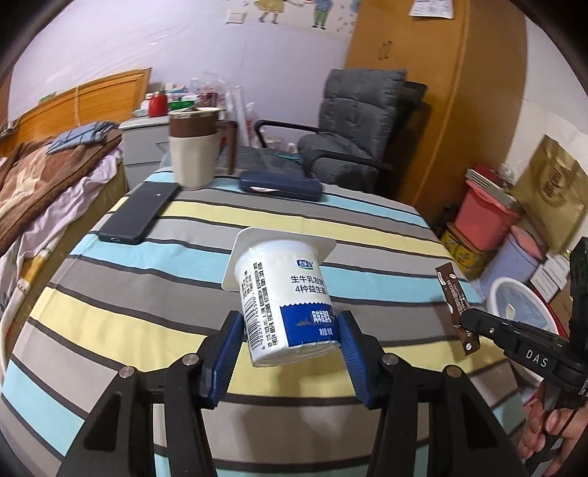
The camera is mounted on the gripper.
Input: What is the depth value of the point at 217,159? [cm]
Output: That's 34.2 centimeters.
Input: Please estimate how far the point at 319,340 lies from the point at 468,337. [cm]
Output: Just about 16.6 centimeters.
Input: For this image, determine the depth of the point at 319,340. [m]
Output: It's 0.092 meters away.
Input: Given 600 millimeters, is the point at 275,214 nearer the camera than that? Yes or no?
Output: yes
